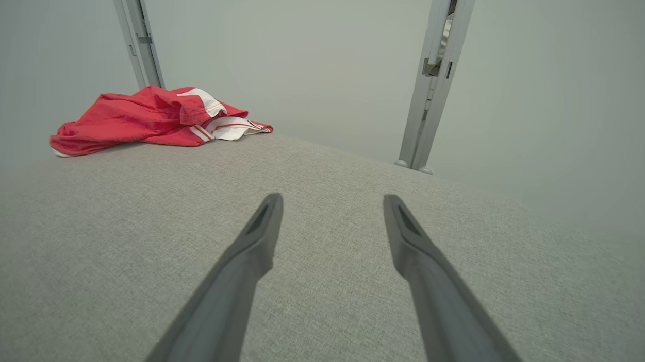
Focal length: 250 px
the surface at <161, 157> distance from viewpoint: 390 millimetres.
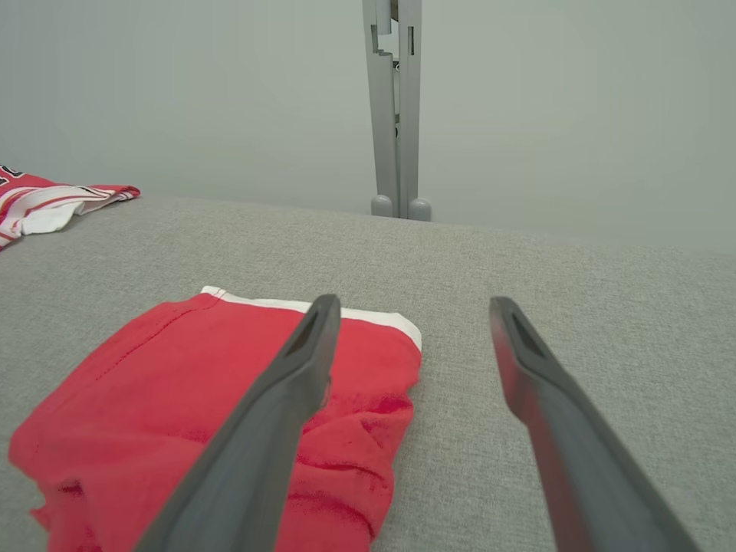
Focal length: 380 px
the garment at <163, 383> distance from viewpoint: 184 millimetres.
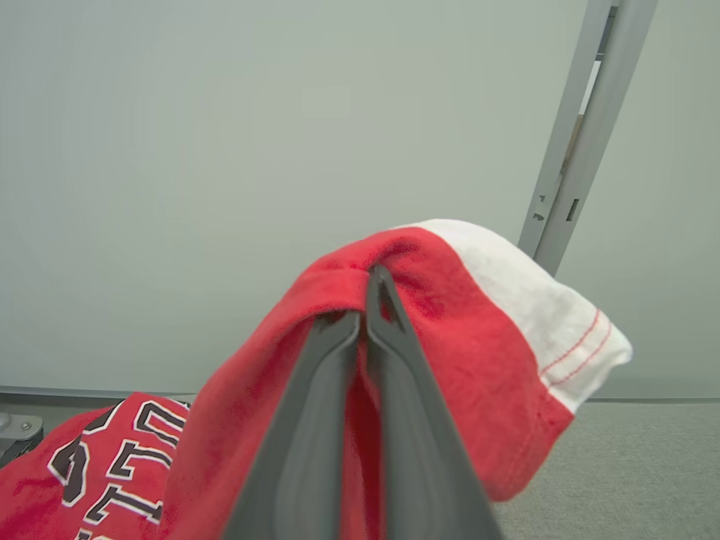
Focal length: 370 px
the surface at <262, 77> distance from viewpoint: 429 millimetres.
